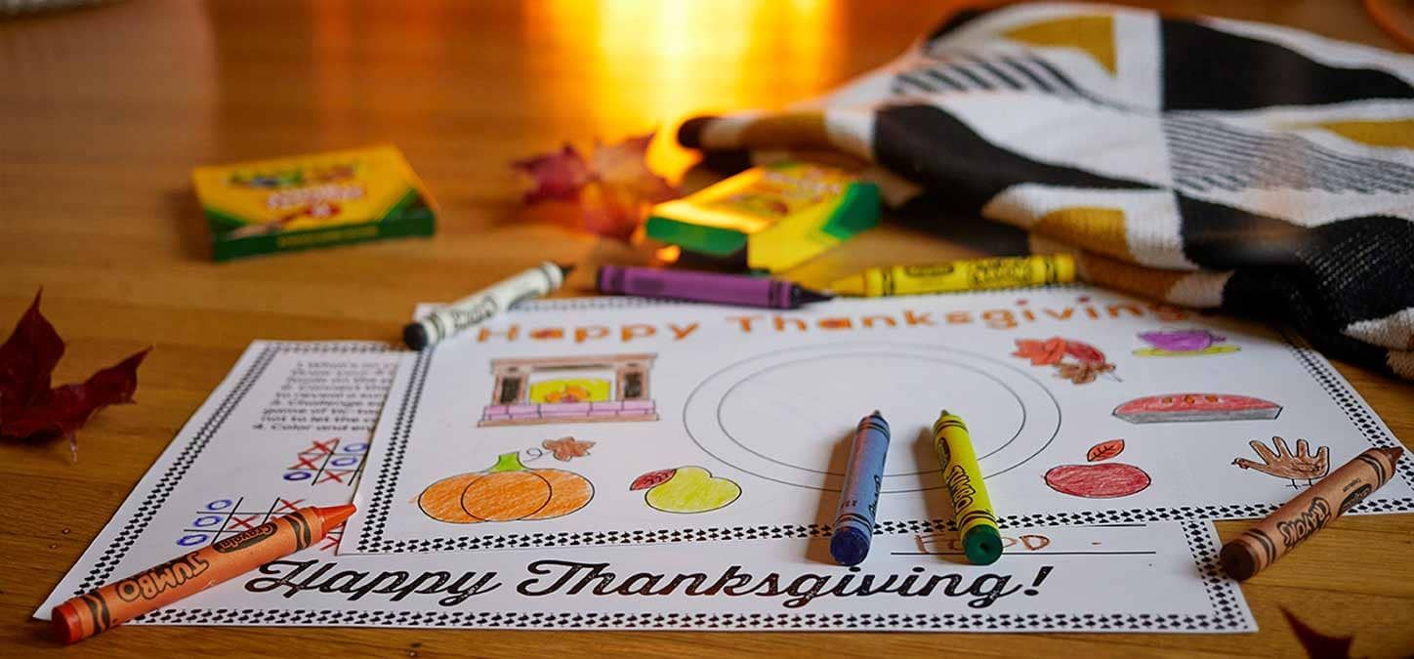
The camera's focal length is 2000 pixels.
Prompt: Would you say the green crayon box located at <311, 201> or the orange jumbo crayon located at <194, 571> is farther from the camera?
Response: The green crayon box.

Prompt: Which is farther from the spot the photo was taken from, the spot at pixel <515, 218> or the spot at pixel <593, 564>?
Response: The spot at pixel <515, 218>.

Prompt: Depth order question: does the blue crayon located at <860, 491> come after the spot at pixel <219, 340> going away from the camera? Return a boolean.
Response: False

Prompt: Next, the distance between the blue crayon located at <860, 491> and the orange jumbo crayon located at <194, 571>. [millimetres]
Response: 180 millimeters.

Prompt: What is the Euclidean distance between the green crayon box located at <311, 201> and the spot at pixel <1341, 418> in millimetres?
Response: 388 millimeters.

Prompt: How far away does the spot at pixel <1341, 418> sit from the point where this was shot in millimetres?
Response: 592 millimeters.

